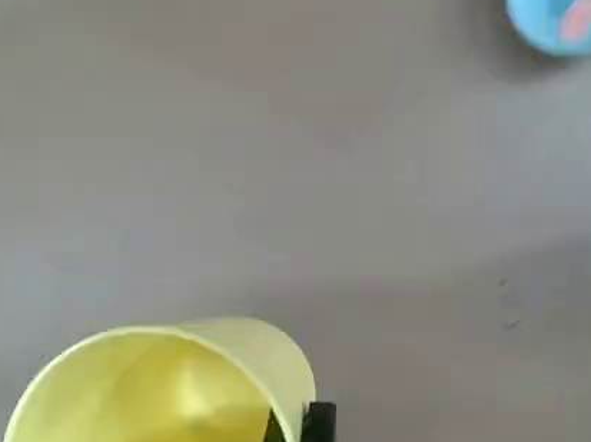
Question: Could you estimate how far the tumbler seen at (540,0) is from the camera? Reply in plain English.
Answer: I'd estimate 0.296 meters.

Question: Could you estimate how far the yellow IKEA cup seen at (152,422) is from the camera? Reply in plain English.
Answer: I'd estimate 0.190 meters.

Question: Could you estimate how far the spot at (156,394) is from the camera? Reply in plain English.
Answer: I'd estimate 0.194 meters.

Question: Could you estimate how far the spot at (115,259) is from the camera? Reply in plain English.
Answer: I'd estimate 0.408 meters.

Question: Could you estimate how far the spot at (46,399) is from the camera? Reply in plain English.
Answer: I'd estimate 0.153 meters.

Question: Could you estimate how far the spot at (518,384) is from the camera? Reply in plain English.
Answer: I'd estimate 0.341 meters.

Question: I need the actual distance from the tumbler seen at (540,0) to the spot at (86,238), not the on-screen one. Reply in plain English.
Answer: That's roughly 0.337 meters.

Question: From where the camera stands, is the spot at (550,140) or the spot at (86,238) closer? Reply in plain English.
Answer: The spot at (550,140) is closest.

